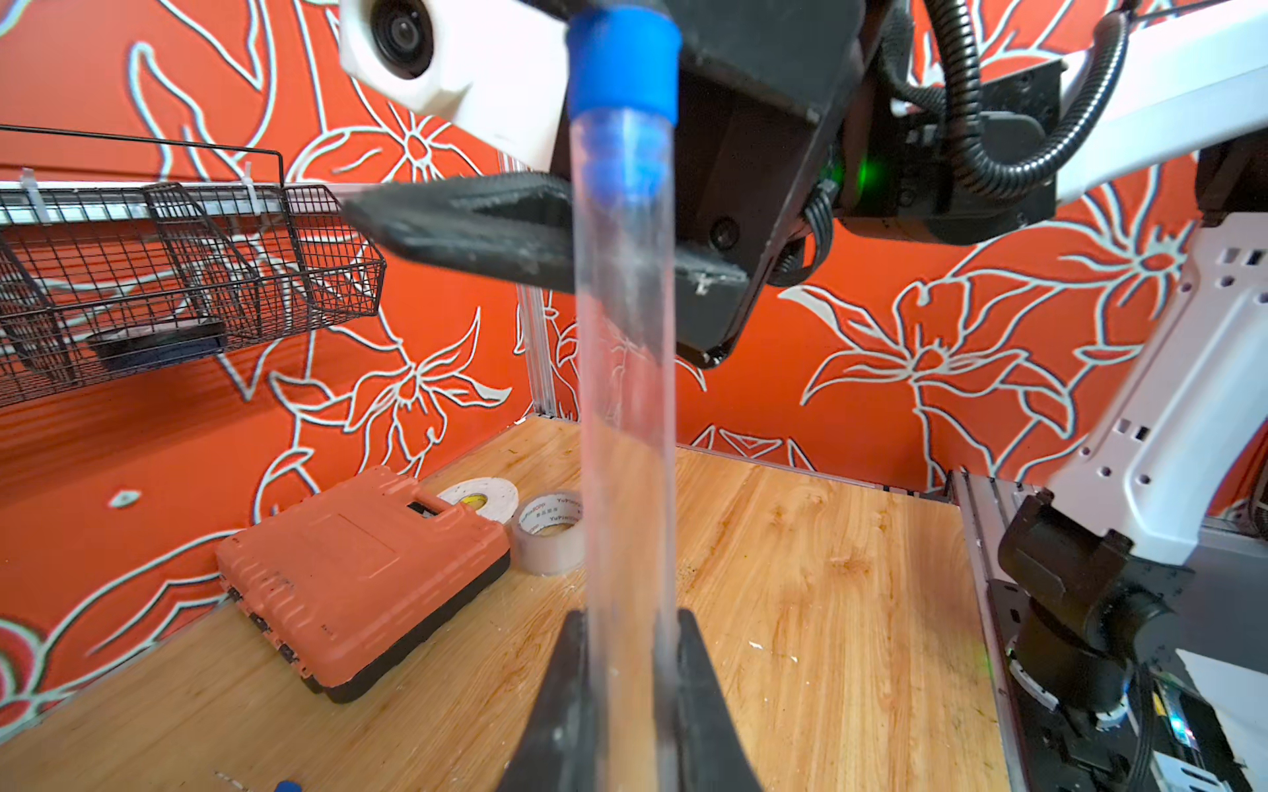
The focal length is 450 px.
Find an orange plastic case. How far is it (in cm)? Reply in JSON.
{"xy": [363, 567], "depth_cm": 44.0}
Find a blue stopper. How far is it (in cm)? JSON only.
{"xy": [623, 42], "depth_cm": 6.1}
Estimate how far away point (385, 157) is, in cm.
60.0
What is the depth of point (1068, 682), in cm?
32.7
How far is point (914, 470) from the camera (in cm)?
66.8
